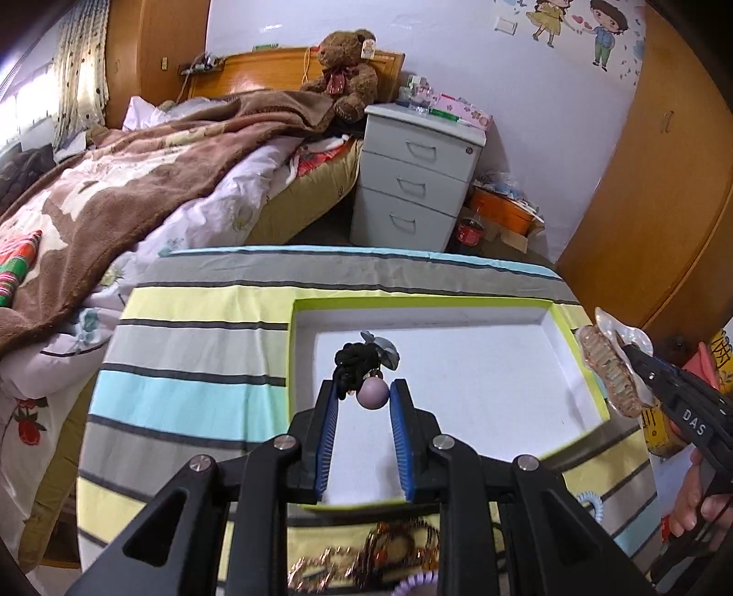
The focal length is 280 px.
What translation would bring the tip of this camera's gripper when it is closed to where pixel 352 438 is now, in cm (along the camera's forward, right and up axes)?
(5.1, -0.6, -5.0)

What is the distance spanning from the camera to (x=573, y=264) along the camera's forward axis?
104.8cm

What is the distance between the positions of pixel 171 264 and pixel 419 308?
10.87 inches

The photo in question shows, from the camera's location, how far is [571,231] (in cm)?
112.1

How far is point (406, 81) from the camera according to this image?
0.939 m

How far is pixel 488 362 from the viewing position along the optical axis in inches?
9.50

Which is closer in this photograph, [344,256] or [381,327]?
[381,327]

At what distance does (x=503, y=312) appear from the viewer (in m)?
0.267

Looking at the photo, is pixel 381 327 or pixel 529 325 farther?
pixel 529 325

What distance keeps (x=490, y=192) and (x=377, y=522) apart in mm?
1244

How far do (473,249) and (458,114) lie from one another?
581mm

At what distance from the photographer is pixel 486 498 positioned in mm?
51

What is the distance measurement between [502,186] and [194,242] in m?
1.203

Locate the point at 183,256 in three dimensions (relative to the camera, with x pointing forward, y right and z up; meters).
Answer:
(0.276, -0.209, 0.068)

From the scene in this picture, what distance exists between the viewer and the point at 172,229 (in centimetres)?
38.5

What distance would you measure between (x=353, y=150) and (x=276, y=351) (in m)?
0.903

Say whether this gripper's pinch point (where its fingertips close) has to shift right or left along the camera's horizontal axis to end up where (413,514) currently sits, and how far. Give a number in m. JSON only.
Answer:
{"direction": "right", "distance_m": 0.035}

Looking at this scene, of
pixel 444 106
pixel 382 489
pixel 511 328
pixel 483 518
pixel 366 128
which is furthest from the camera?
pixel 444 106

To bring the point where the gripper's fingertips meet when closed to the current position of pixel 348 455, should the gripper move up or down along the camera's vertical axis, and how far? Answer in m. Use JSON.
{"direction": "down", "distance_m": 0.060}

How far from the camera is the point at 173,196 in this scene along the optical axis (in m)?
0.463

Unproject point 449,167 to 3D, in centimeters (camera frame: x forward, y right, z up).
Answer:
(80.1, 28.5, 48.4)

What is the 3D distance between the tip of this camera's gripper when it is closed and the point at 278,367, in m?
0.103

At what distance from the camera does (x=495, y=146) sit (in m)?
1.035

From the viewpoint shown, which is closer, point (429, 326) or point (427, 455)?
point (427, 455)

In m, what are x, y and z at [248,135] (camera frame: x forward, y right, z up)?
(0.614, -0.315, 0.497)

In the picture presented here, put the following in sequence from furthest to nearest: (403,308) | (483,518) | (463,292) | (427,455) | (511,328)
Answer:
(463,292)
(511,328)
(403,308)
(427,455)
(483,518)

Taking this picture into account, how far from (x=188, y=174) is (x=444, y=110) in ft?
3.154
